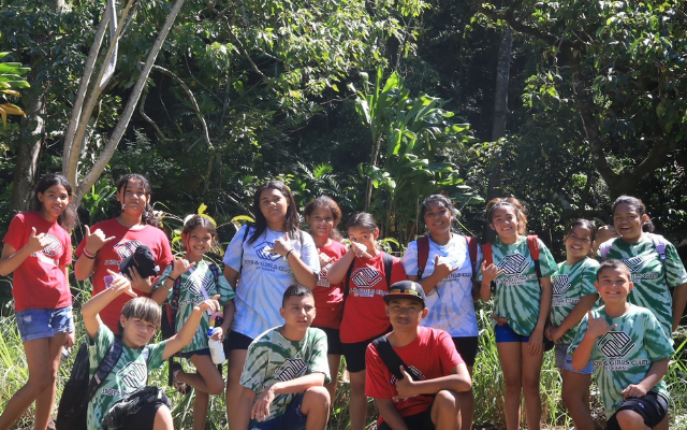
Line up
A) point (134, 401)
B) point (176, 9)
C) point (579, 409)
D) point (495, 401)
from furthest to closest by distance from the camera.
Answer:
point (176, 9), point (495, 401), point (579, 409), point (134, 401)

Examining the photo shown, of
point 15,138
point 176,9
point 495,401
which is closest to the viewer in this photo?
point 495,401

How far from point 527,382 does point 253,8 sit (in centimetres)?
662

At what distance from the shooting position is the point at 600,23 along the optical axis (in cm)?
846

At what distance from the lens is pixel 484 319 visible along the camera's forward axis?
266 inches

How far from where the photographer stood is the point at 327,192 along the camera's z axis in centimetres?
1304

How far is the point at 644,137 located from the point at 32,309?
24.2 ft

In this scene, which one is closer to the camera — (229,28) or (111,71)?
(111,71)

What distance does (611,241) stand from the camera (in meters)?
5.20

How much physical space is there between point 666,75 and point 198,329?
5347 mm

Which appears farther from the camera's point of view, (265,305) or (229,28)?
(229,28)

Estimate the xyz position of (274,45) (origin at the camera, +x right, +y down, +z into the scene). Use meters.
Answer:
(-0.97, -2.37, 10.58)

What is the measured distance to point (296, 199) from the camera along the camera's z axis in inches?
486

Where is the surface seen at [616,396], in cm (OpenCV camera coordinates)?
(157, 104, 434)

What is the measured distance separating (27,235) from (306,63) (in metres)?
6.92

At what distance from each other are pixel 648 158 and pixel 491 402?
14.2ft

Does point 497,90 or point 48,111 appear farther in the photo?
point 497,90

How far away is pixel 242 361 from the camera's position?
4898 mm

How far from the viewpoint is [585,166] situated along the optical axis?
1105cm

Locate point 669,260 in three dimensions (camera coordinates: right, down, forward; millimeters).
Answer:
(2173, 304, 5039)

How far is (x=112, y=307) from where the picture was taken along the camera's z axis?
16.1 ft

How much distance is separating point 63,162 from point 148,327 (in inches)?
164

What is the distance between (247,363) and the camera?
438 cm
